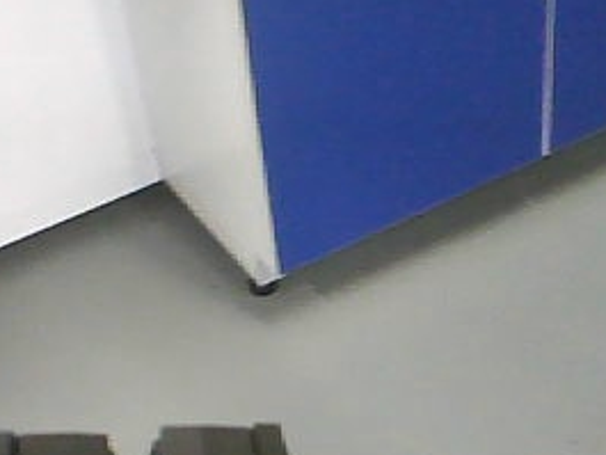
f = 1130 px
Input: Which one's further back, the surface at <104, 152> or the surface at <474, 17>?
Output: The surface at <104, 152>
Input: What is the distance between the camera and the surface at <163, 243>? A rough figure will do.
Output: 152 cm
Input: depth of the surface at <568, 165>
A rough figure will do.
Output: 155 cm
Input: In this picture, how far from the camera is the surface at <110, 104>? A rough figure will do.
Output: 148 cm
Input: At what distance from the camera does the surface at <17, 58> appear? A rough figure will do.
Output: 138 cm
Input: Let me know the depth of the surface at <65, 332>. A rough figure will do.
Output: 139 cm
